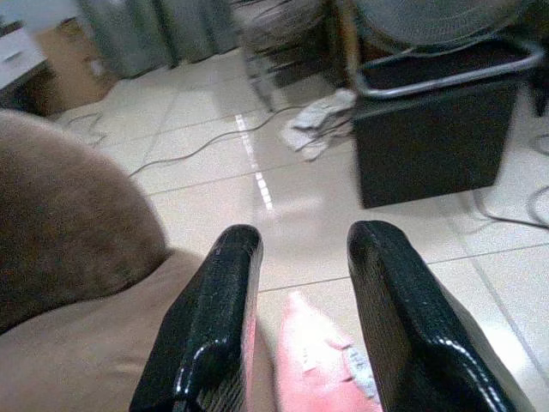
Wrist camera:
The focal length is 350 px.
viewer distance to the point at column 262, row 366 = 44.5 cm.
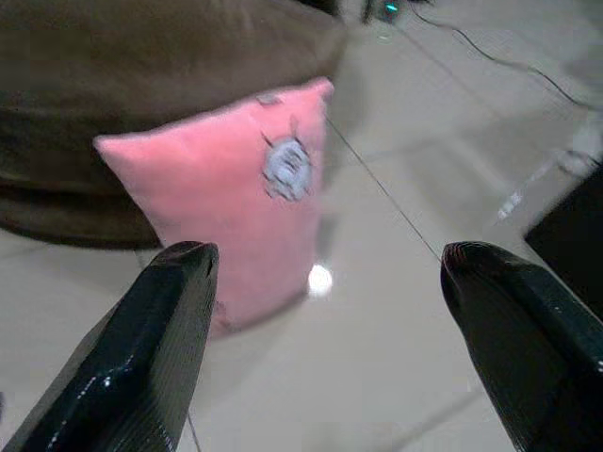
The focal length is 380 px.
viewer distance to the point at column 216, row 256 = 10.3 cm.
